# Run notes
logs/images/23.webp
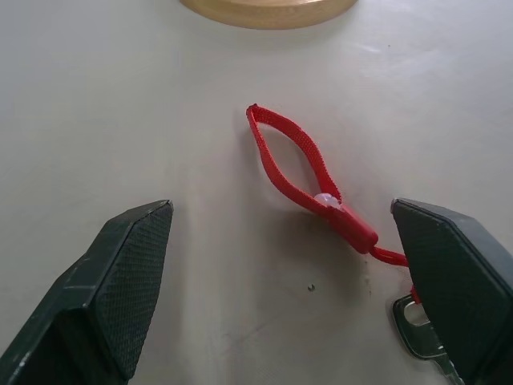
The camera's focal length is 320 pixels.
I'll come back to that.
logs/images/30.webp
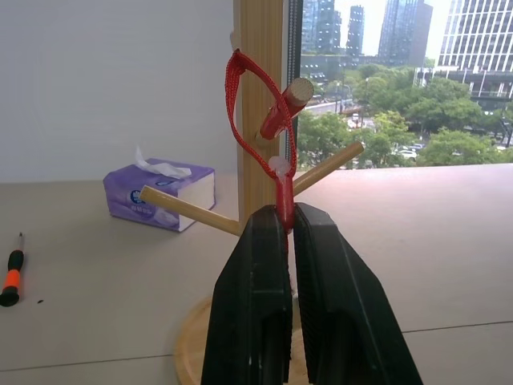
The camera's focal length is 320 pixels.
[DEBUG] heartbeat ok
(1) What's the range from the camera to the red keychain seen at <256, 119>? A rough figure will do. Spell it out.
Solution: Sixteen centimetres
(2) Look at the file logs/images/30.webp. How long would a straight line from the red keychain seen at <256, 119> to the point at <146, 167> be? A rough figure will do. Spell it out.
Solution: Twenty-nine centimetres
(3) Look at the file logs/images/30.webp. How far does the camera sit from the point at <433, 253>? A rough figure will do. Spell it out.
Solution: Thirty-nine centimetres
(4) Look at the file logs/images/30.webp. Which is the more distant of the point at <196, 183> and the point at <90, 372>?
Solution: The point at <196, 183>
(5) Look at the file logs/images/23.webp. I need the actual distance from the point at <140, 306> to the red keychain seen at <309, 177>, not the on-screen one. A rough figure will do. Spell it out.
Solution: Eight centimetres
